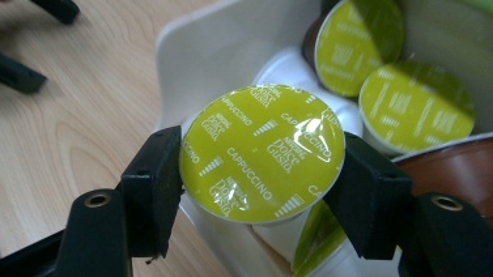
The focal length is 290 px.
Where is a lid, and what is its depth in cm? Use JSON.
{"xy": [263, 153], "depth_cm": 8.2}
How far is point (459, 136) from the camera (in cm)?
13.6
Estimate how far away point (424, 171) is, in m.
0.110
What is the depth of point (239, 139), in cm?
8.6
